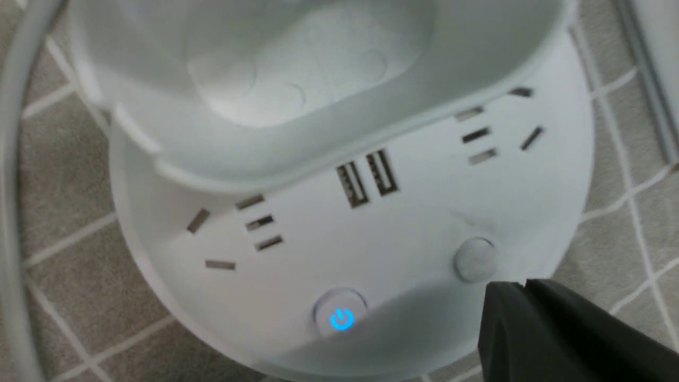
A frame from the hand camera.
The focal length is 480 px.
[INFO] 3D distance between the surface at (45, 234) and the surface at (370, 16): 0.113 metres
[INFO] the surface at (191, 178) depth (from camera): 0.071 metres
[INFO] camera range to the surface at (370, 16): 0.123 metres
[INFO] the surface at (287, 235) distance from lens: 0.129 metres
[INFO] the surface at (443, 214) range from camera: 0.135 metres
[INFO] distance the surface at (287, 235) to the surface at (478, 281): 0.058 metres
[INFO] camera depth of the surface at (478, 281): 0.141 metres
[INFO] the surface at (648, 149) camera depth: 0.170 metres
